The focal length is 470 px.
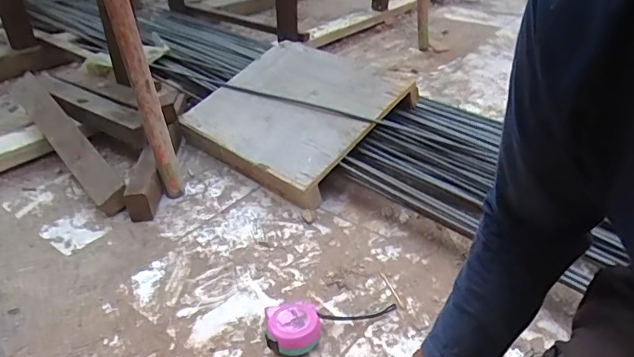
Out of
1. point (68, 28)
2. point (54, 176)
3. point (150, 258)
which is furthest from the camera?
point (68, 28)

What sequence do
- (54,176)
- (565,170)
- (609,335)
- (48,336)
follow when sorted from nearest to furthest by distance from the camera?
(565,170), (609,335), (48,336), (54,176)

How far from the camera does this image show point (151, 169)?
990 mm

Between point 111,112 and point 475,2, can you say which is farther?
point 475,2

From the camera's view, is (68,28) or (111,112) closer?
(111,112)

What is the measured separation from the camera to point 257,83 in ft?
4.031

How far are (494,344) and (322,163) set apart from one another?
20.92 inches

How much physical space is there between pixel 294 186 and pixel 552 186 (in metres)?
0.638

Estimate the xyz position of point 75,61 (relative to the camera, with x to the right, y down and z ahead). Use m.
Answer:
(-0.874, -0.423, 1.692)

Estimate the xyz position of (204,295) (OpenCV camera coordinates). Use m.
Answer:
(-0.187, 0.195, 0.781)

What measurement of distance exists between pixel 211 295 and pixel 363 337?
261mm

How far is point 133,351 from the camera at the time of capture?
69.0cm

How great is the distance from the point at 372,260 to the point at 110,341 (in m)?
0.448

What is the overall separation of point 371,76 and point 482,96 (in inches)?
19.20

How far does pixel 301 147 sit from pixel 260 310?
1.263ft

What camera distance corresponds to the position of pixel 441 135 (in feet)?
3.507

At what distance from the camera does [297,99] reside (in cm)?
114.3

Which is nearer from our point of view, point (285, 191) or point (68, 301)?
point (68, 301)

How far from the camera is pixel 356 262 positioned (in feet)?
2.775

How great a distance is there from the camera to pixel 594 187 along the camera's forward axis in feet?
1.005

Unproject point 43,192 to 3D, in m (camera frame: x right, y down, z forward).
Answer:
(-0.613, 0.032, 1.049)

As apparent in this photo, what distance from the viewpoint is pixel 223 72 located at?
1348 millimetres

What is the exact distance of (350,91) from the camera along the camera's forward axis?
112.8 centimetres
